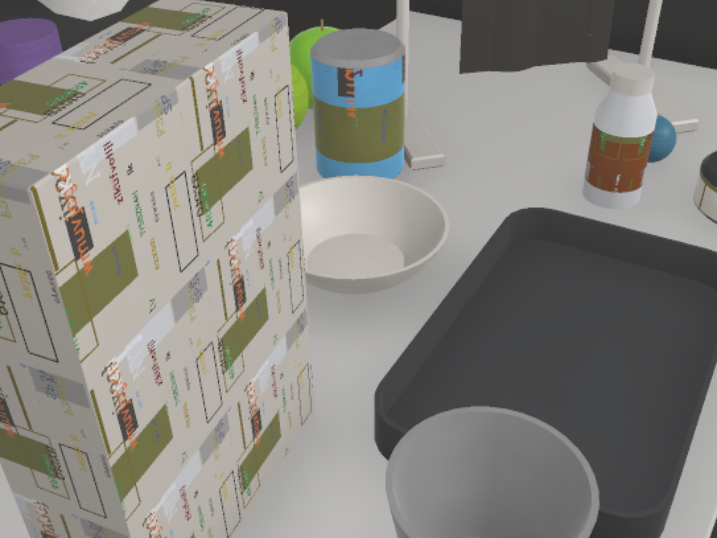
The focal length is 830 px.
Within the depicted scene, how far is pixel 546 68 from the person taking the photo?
2.880ft

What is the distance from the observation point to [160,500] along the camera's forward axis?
336 millimetres

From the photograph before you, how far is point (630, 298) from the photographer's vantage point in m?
0.557

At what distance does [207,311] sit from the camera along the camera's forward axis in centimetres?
33.8

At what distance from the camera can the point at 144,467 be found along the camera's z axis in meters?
0.319

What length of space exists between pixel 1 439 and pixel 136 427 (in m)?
0.056

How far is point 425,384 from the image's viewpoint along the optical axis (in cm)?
49.4

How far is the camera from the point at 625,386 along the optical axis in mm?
489

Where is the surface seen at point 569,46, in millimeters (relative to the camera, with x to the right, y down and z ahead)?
(189, -199, 748)

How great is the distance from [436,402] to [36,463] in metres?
0.234

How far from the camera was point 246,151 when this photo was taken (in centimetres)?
33.8

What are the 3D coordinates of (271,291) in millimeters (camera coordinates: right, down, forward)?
(-41, 10, 389)

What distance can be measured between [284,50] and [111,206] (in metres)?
0.120

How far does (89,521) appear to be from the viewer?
1.075 feet

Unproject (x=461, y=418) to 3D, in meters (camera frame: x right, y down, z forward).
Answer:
(0.046, 0.067, 0.374)
